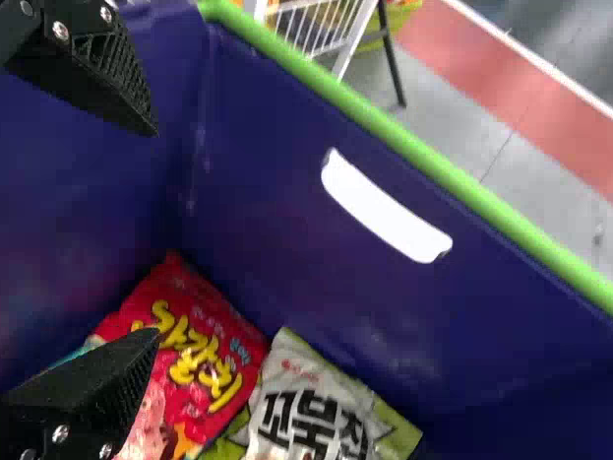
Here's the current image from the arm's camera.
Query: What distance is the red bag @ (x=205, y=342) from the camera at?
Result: Roughly 0.39 m.
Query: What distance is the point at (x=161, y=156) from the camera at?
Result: Roughly 0.32 m.
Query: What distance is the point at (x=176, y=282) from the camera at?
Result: Roughly 0.42 m.
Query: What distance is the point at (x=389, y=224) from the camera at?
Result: Roughly 0.28 m.
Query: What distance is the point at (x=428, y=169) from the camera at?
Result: Roughly 0.24 m.
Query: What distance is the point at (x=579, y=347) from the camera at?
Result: Roughly 0.25 m.
